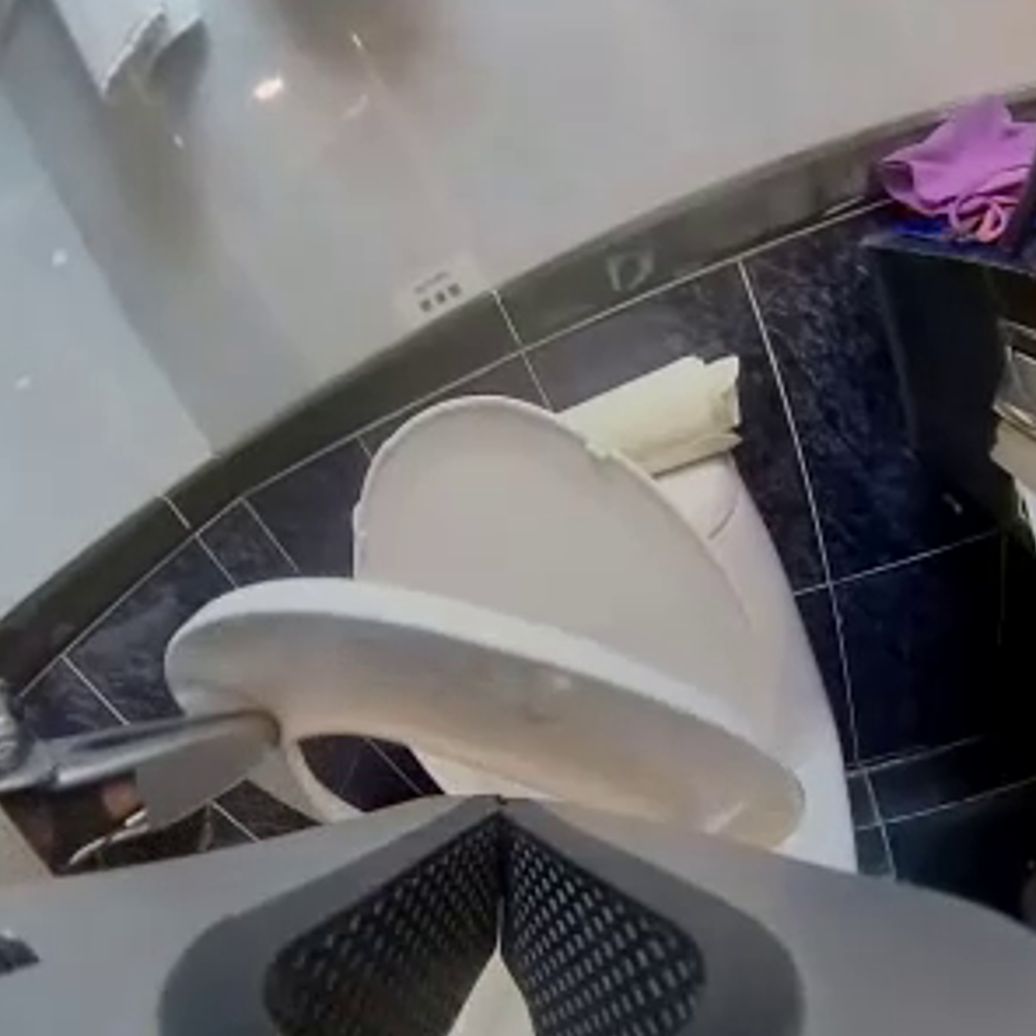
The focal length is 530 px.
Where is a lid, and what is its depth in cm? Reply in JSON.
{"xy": [488, 505], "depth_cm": 41.0}
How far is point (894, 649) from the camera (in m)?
0.616
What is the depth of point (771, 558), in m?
0.476
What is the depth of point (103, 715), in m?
0.457
